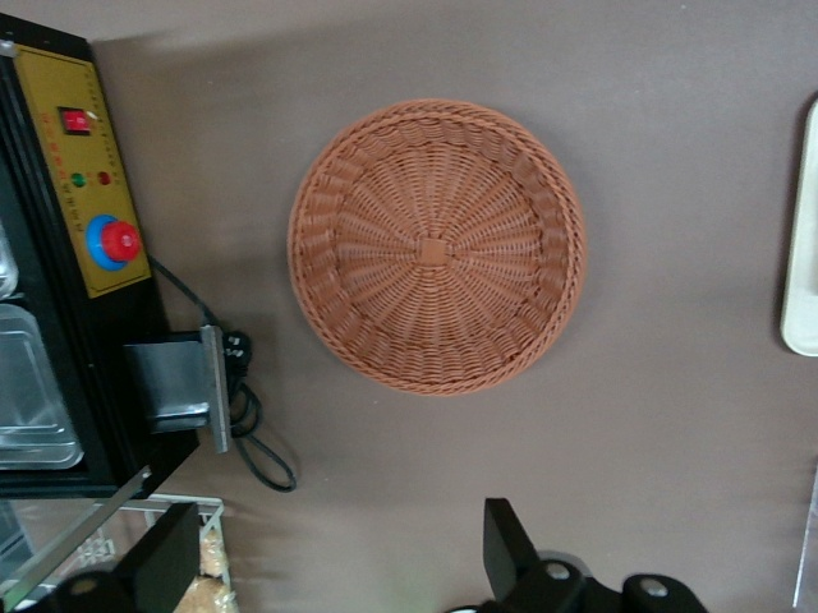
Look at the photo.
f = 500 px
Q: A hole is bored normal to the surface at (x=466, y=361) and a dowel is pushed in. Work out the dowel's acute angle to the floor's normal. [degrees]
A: 53
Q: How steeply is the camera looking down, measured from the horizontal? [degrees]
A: 71
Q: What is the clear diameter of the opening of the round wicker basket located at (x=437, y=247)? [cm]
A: 27
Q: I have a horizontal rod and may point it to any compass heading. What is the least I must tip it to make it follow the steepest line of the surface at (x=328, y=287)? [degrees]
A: 55
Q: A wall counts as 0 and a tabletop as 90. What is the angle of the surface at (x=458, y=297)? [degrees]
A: 88
